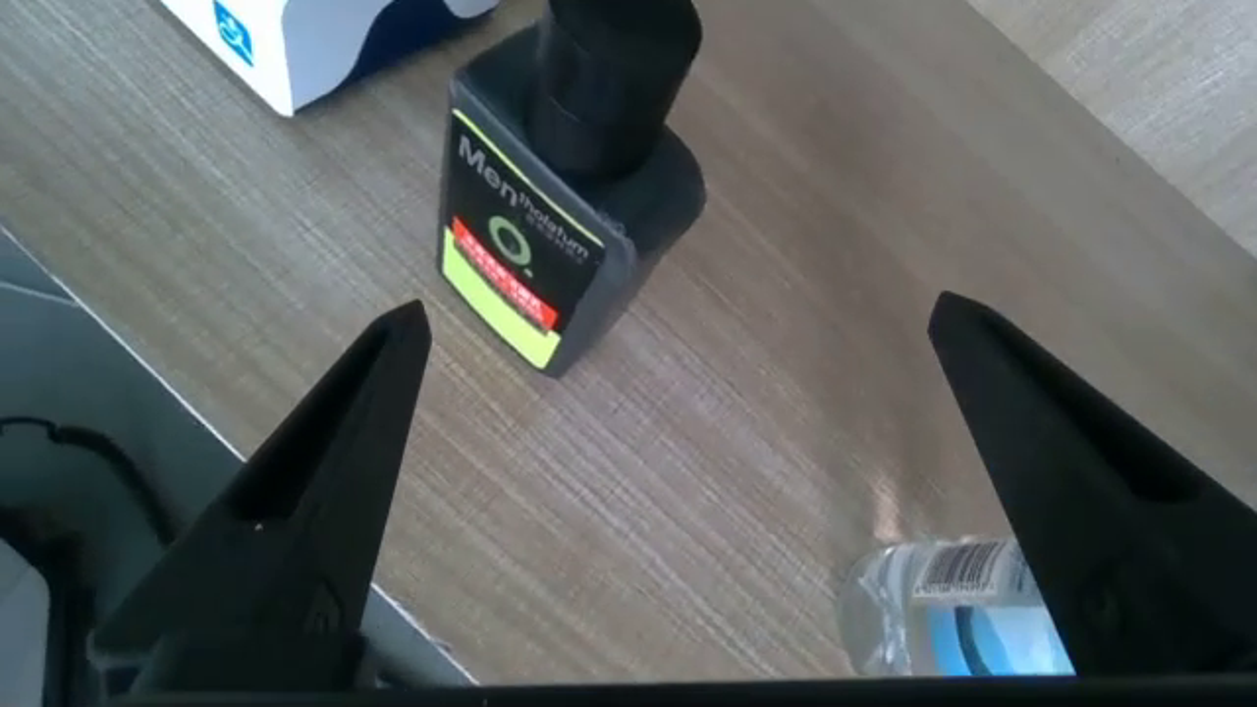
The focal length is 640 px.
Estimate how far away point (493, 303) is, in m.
0.225
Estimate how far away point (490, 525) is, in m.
0.221
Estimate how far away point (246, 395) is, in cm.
21.0
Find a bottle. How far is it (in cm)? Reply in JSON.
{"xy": [574, 195], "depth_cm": 16.0}
